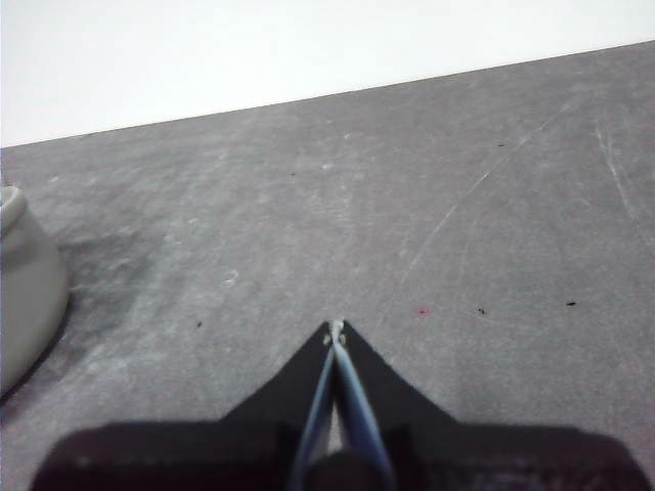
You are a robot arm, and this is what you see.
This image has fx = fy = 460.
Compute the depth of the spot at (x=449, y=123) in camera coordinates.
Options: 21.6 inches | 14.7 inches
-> 21.6 inches
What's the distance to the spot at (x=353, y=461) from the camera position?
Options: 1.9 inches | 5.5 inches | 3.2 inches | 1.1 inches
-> 3.2 inches
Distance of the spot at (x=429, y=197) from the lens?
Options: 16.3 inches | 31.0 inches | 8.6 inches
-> 16.3 inches
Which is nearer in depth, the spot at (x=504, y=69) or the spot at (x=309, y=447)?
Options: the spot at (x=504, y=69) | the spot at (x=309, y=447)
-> the spot at (x=309, y=447)
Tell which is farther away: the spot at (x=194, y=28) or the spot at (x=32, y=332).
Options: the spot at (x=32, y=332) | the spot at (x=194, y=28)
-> the spot at (x=194, y=28)
